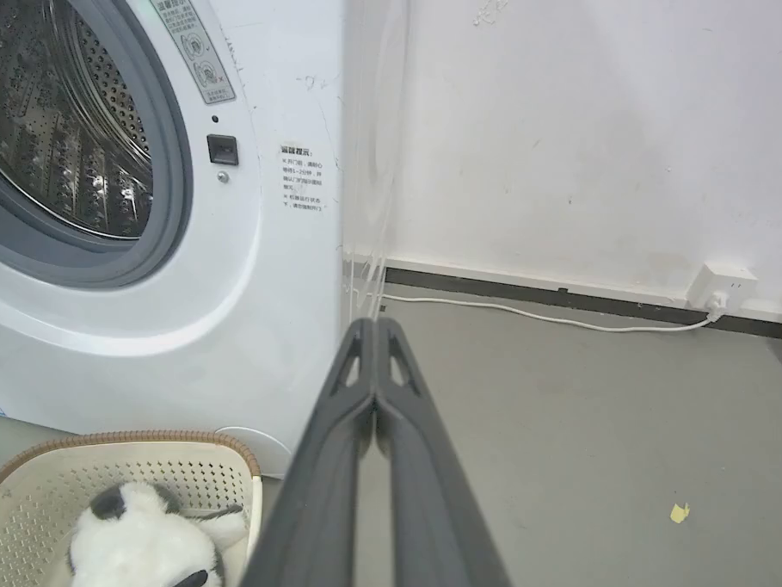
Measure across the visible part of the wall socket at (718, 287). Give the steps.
Physical span ≈ 12.1 cm
Edges: (692, 283), (754, 293)
Span in pixels = √((754 - 692)² + (293 - 283)²) = 63 px
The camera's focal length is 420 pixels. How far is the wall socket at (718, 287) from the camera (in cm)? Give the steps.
Distance = focal length × physical span / span in pixels = 420 × 12.1 / 63 = 80.7 cm
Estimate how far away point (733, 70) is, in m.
0.64
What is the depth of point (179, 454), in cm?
50.8
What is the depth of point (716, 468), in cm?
65.9
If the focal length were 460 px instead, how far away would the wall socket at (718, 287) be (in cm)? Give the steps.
Distance = focal length × physical span / span in pixels = 460 × 12.1 / 63 = 88.3 cm
